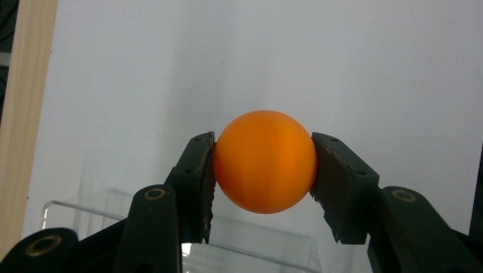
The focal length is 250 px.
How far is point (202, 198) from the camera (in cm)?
6.7
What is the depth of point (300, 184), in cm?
7.9
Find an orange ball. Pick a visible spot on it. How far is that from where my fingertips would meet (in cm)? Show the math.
Where the fingertips would meet: at (262, 152), depth ≈ 11.4 cm
Orange ball: at (263, 156), depth ≈ 7.6 cm
Forward = object depth - fingertip depth = 7.6 - 11.4 = -3.8 cm
Right of the fingertips ≈ -0.3 cm
Down from the fingertips ≈ -0.1 cm
Distance = √(forward² + right² + down²) = √((-3.8)² + (-0.3)² + (-0.1)²) = 3.8 cm
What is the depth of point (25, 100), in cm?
37.0
